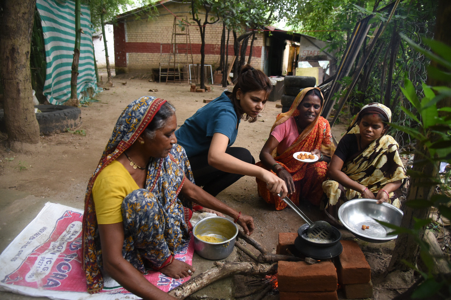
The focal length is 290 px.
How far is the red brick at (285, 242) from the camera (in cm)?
199.1
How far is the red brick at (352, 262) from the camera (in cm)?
171.8
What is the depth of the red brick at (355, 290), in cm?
174.0
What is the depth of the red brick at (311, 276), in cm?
163.1
